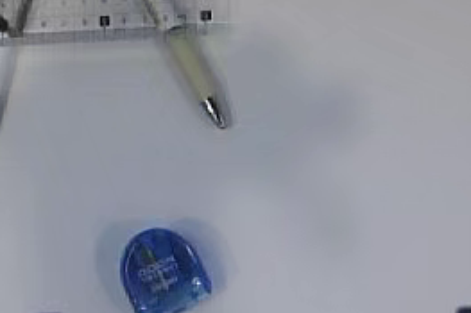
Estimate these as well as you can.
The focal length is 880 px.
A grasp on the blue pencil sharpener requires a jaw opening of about 3.6 centimeters.
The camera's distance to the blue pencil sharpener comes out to 39.8 centimeters.
